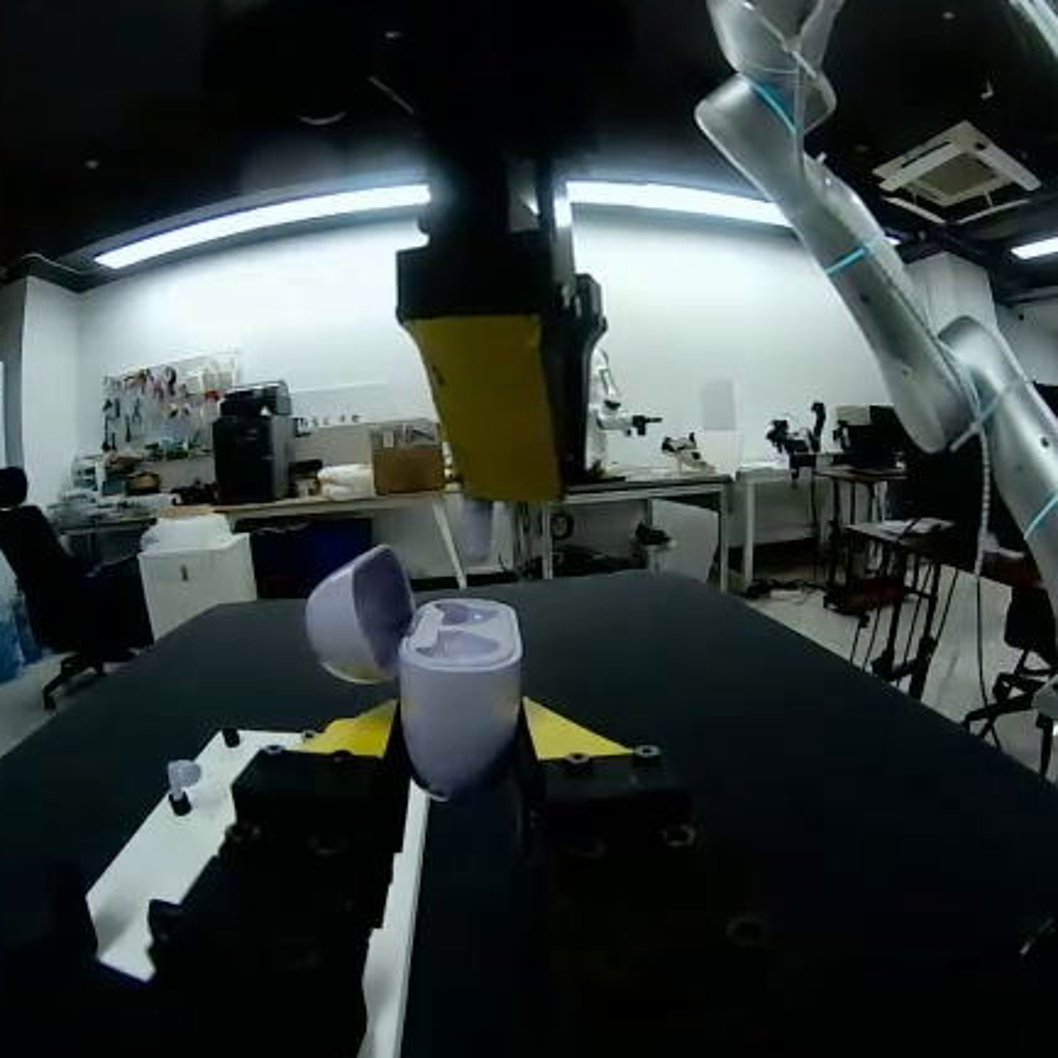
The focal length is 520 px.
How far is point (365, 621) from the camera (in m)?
0.102
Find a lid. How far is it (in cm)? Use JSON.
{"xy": [350, 614], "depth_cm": 10.1}
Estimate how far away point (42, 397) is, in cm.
262.2
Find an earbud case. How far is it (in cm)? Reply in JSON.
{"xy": [463, 673], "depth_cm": 9.7}
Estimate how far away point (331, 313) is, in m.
3.038
